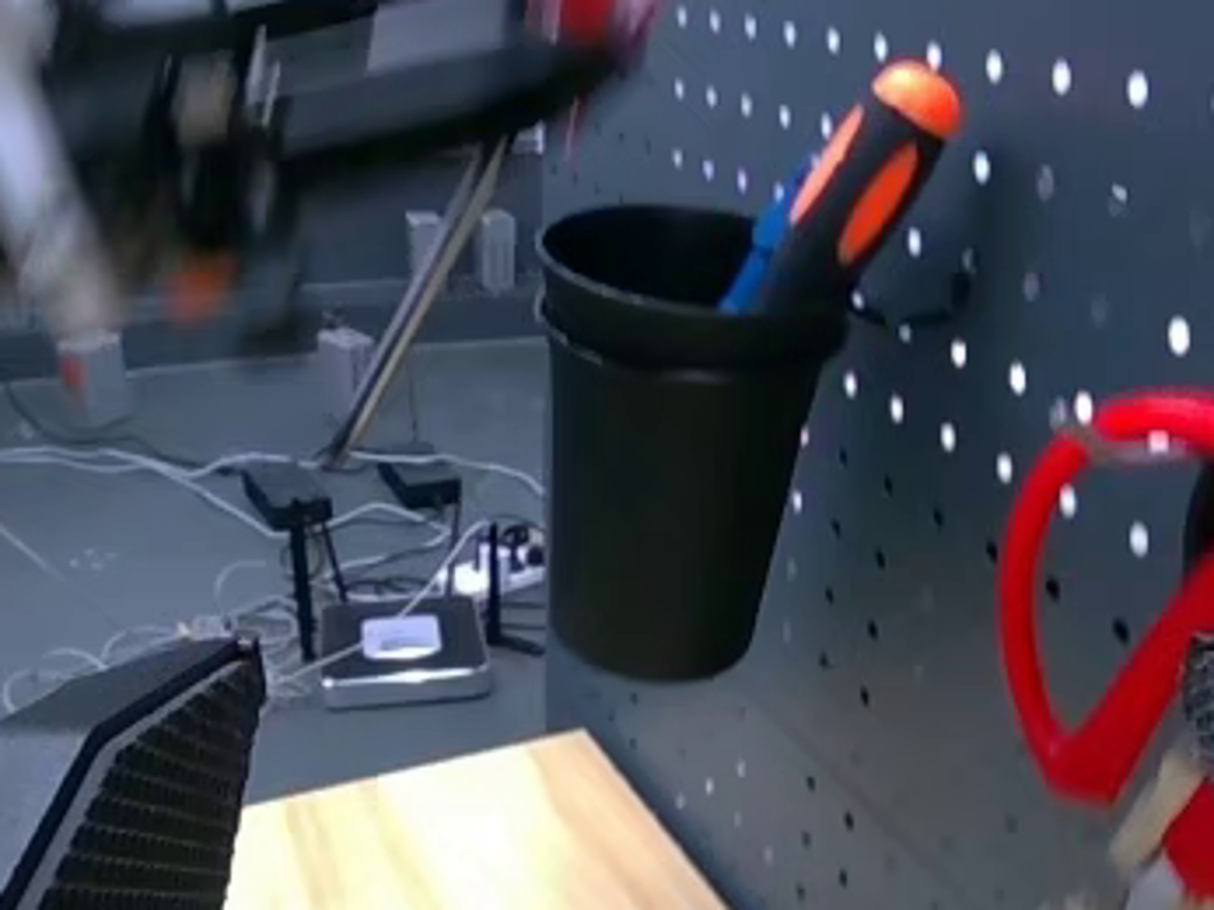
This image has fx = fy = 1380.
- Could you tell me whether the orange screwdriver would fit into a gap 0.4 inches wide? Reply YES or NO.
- NO.
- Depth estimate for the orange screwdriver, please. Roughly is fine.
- 13 inches.
